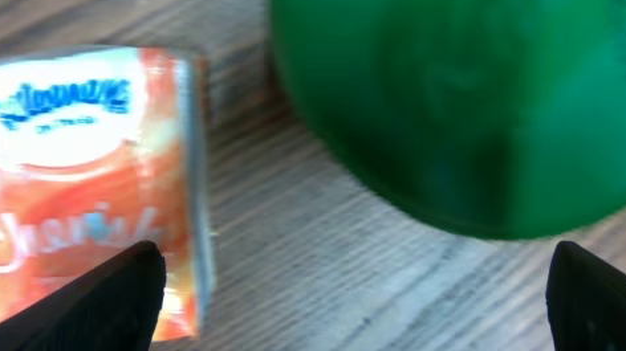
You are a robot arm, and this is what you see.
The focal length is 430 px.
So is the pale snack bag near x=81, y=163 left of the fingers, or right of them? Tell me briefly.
The pale snack bag near x=81, y=163 lies to the gripper's left.
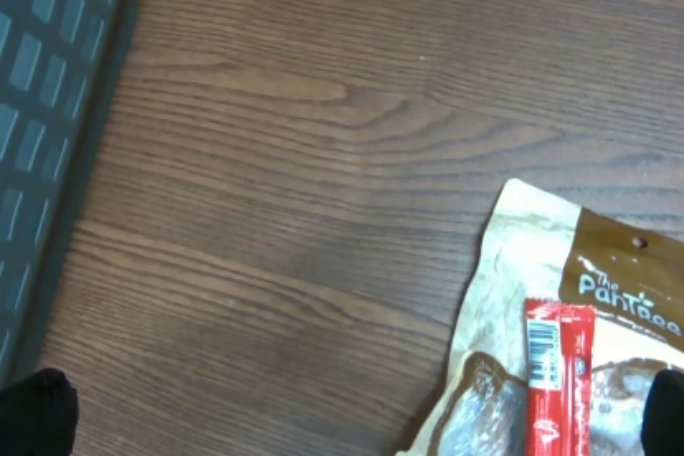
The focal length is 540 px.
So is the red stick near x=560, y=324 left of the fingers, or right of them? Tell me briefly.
The red stick near x=560, y=324 lies to the gripper's right.
